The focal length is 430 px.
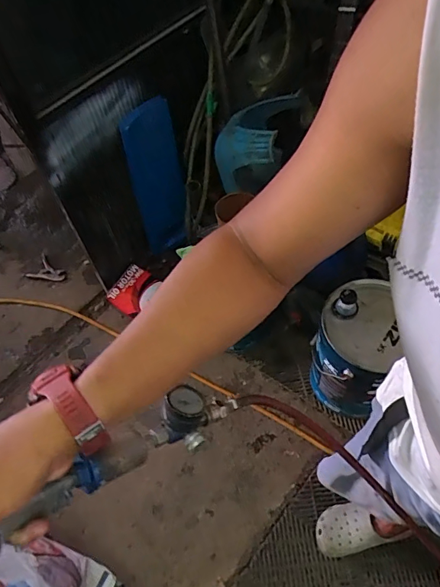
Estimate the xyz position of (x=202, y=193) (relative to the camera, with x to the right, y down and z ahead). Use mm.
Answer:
(-57, -323, 1400)

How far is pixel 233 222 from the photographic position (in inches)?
15.69

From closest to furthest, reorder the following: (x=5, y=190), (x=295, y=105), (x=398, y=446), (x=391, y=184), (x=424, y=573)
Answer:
(x=391, y=184) → (x=398, y=446) → (x=424, y=573) → (x=295, y=105) → (x=5, y=190)

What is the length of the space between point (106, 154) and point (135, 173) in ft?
0.570

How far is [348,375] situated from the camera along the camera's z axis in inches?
44.91

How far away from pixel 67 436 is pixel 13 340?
1.490 metres

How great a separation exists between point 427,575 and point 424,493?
2.763ft

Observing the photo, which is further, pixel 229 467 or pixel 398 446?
pixel 229 467

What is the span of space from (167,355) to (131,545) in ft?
3.642

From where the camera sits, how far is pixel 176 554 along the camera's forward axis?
122.2cm

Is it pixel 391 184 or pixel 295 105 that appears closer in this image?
pixel 391 184

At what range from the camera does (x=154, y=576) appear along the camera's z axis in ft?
3.912

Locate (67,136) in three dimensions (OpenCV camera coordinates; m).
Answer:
(-0.415, -0.428, 1.177)

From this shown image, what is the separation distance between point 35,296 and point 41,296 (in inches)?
0.90

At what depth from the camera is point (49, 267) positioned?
184.5 centimetres

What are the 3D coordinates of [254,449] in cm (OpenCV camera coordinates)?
(10.9, 50.1, 138.7)

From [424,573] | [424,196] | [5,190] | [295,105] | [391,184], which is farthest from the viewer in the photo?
[5,190]

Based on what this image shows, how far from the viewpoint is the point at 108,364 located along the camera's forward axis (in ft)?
1.129

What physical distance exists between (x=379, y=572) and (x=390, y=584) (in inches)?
1.40

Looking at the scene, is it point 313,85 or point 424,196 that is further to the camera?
point 313,85

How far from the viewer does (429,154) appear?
0.795 ft

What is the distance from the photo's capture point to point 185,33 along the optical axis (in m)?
1.317

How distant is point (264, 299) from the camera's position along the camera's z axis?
0.410 m
